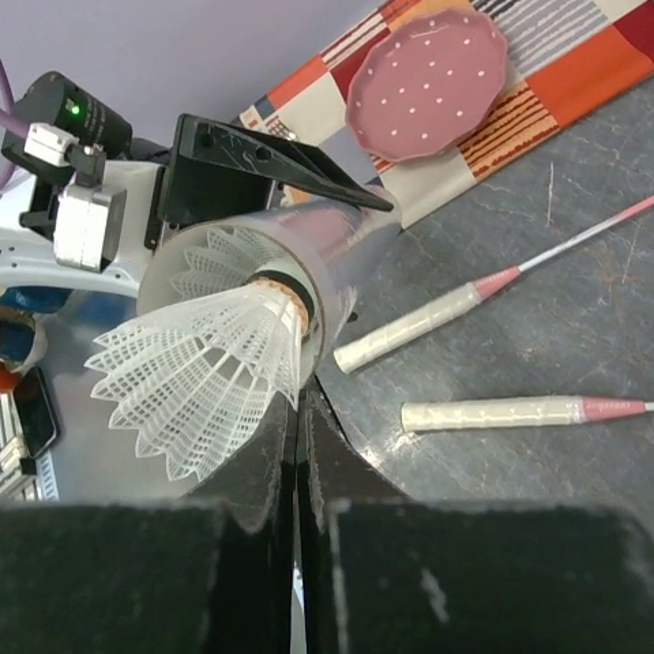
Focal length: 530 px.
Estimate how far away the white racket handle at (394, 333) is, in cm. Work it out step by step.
Real size ≈ 16.2 cm
Edges: (338, 362), (477, 293)
Apparent size = √((477 - 338)² + (362 - 293)²) = 155 px
Distance = focal length · real size / apparent size = 530 · 16.2 / 155 = 55.4 cm
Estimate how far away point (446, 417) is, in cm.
50.3
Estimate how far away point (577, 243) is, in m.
0.495
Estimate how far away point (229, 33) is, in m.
0.734
